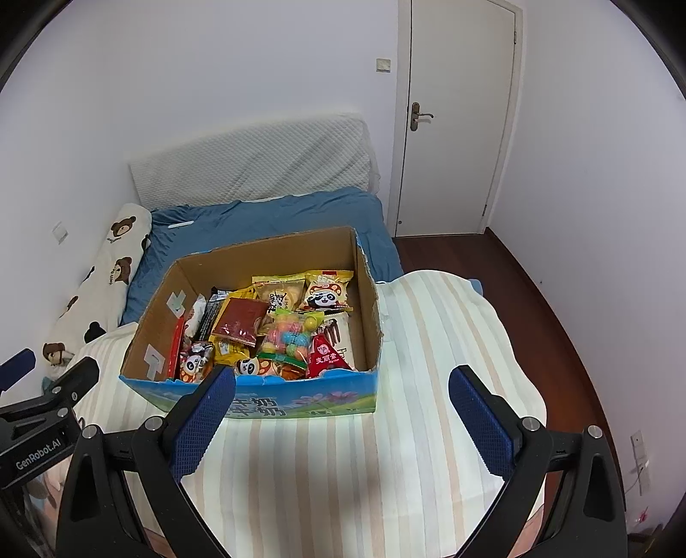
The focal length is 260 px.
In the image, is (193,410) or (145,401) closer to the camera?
(193,410)

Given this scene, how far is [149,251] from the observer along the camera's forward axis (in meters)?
1.15

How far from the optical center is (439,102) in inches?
47.38

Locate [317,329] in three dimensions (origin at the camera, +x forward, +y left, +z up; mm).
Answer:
(366, 32, -51)

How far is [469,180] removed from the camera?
156.1 centimetres

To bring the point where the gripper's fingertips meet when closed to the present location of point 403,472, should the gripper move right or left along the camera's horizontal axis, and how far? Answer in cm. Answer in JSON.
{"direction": "right", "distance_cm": 7.4}

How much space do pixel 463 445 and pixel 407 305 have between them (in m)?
0.24

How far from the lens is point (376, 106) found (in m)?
1.25

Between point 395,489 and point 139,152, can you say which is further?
point 139,152

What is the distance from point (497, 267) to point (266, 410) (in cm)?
184.1

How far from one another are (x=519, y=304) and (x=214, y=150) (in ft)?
6.90

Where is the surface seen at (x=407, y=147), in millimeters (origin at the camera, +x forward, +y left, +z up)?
(1405, -416, 883)

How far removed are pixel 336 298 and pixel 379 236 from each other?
78.3 centimetres

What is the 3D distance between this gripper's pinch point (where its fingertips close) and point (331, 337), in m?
0.23

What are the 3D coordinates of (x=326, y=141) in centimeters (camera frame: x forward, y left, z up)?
(133.1, 8.0, 86.0)

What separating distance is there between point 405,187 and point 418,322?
1427mm

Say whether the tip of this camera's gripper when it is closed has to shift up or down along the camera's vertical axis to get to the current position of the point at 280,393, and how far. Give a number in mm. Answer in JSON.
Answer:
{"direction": "down", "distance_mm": 64}

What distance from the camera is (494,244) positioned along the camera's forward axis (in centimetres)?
179.9

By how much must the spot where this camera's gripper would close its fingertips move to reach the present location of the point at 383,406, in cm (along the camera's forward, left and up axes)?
(18.3, -5.5, -11.0)

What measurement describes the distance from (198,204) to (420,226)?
1523mm

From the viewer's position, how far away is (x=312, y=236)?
0.41 meters

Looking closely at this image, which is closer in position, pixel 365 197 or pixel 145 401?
pixel 145 401

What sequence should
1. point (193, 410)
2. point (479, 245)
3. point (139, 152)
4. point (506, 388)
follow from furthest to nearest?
point (479, 245)
point (139, 152)
point (506, 388)
point (193, 410)

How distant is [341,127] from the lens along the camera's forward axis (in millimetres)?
1284

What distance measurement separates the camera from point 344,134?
4.292 ft

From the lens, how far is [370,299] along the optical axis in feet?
1.05

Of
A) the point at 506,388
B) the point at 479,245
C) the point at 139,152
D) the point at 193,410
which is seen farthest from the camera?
the point at 479,245
